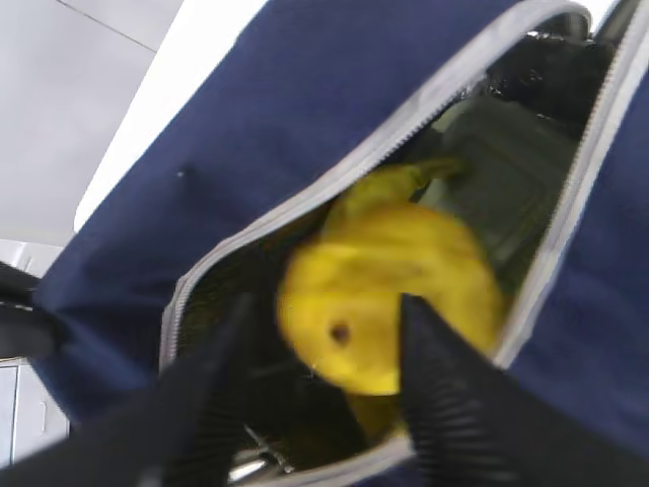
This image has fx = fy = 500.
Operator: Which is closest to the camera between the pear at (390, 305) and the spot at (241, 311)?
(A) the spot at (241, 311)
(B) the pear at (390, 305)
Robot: (A)
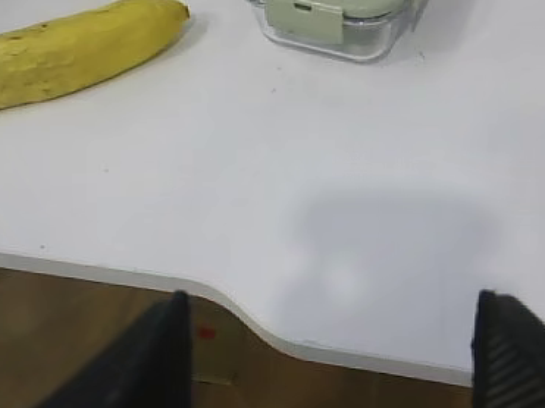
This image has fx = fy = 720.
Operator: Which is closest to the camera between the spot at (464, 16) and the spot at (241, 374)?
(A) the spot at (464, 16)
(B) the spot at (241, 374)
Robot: (A)
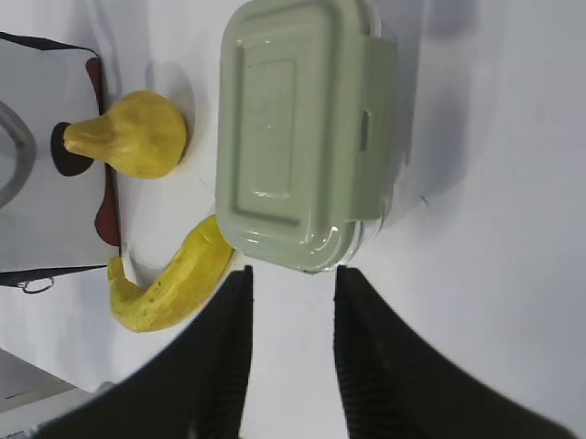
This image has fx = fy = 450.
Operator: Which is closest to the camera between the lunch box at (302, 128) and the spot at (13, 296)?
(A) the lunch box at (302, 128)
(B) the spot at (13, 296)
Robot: (A)
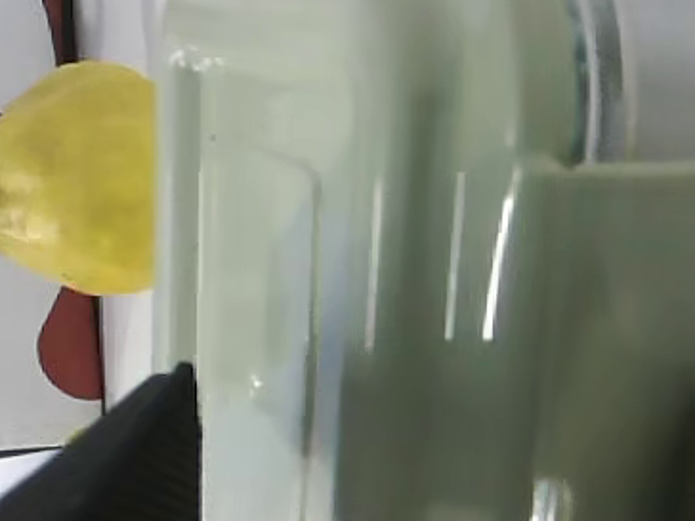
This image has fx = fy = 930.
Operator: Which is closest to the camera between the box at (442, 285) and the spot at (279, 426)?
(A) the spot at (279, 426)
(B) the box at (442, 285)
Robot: (B)
